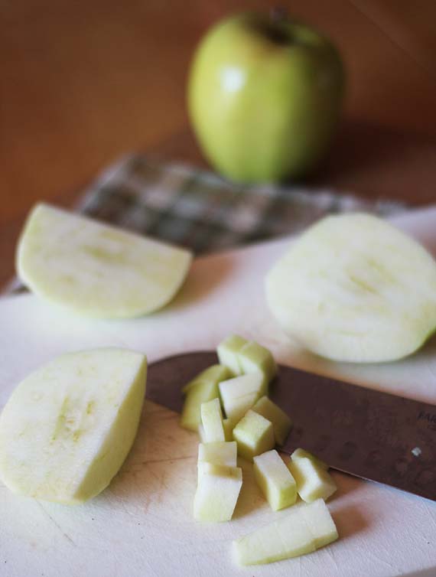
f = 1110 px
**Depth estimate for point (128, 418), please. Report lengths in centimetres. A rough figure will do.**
37 cm.

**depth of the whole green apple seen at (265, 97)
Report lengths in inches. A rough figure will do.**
The depth is 20 in.

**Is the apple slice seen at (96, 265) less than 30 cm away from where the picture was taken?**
nope

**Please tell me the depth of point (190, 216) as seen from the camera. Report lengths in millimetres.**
It's about 524 mm away.

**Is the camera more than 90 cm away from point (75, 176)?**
nope

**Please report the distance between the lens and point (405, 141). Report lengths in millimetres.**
About 564 mm from the camera.

